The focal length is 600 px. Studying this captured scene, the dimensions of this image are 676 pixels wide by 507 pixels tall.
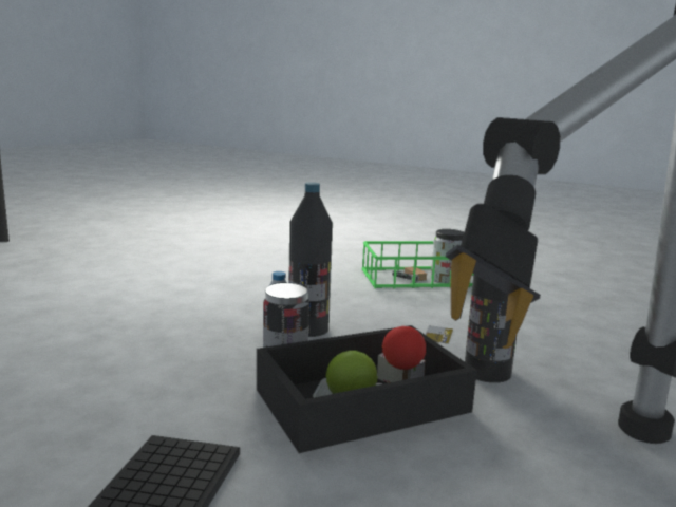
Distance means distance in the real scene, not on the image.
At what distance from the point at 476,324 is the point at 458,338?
0.207m

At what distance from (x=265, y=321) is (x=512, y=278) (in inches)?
22.20

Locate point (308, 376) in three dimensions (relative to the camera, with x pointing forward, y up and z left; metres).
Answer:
(1.037, -0.212, 0.050)

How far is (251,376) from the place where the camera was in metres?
1.059

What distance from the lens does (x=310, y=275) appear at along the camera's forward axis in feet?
3.936

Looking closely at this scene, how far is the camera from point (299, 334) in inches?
40.80

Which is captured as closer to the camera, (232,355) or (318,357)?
(318,357)

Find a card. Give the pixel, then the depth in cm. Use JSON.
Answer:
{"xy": [439, 334], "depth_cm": 127.2}

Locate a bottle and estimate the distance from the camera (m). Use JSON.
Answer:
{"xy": [312, 256], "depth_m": 1.190}

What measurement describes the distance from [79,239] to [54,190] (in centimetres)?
93.5

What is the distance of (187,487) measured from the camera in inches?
29.07

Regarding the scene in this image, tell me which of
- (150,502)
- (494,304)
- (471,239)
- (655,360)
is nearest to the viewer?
(471,239)

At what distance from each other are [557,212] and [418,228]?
83.2cm

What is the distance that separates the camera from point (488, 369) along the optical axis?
1059 mm

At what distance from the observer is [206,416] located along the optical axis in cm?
92.7

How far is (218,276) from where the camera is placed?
1.605 metres

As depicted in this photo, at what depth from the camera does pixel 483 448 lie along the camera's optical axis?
0.866 meters

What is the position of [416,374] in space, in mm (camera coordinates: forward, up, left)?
(1020, -207, -134)

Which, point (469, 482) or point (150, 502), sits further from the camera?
point (469, 482)
